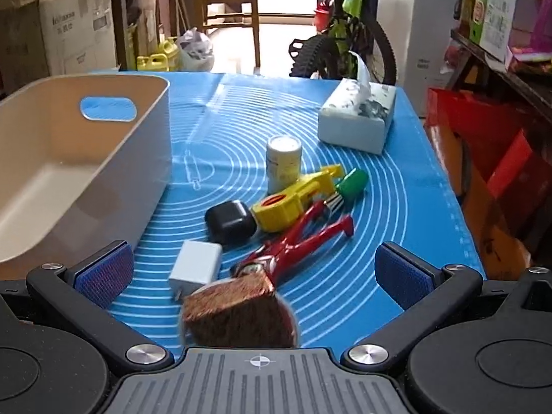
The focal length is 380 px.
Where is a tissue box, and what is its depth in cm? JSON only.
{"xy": [358, 116], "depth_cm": 46.1}
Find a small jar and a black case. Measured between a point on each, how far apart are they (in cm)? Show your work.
Small jar: at (282, 160), depth ≈ 37.6 cm
Black case: at (230, 221), depth ≈ 33.8 cm
Difference across the image ≈ 7.3 cm
Depth difference = 37.6 - 33.8 = 3.8 cm
Straight-line distance = √(difference across the image² + depth difference²) = √(7.3² + 3.8²) = 8.2 cm
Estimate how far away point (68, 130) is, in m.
0.435
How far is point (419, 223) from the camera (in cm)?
36.3
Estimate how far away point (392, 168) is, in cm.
45.0
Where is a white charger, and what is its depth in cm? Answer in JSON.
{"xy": [195, 266], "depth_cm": 29.1}
